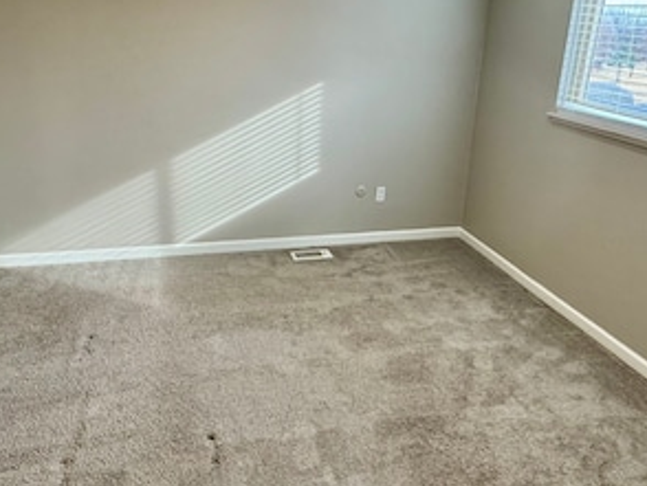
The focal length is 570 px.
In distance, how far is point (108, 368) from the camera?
263cm

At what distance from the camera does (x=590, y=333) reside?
3.01 metres

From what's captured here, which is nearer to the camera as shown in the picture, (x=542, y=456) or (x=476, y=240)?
(x=542, y=456)

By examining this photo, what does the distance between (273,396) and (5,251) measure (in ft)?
7.07

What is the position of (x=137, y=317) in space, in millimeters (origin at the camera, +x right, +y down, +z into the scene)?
(-969, 386, 3066)

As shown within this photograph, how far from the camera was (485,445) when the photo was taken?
222cm

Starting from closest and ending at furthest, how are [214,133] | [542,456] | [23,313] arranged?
1. [542,456]
2. [23,313]
3. [214,133]

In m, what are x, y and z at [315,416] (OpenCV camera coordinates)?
(-0.02, 0.70, 2.35)

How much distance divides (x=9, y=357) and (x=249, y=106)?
194cm

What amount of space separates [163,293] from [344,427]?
1.51 meters

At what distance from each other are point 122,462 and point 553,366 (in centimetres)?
196

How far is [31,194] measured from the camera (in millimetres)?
3501

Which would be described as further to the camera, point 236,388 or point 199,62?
point 199,62

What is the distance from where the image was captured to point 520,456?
2.16 meters

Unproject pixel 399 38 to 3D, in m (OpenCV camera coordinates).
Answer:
(0.52, -1.39, 3.74)

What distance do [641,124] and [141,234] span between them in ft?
9.82

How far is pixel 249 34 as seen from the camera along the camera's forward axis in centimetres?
347

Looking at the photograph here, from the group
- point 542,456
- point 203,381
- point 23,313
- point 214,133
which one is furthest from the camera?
point 214,133

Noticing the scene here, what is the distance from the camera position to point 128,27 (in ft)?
10.8

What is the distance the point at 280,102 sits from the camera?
3.67 m

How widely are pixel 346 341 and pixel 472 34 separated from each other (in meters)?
2.38

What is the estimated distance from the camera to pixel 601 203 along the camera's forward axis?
2.91 meters

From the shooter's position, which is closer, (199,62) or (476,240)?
(199,62)
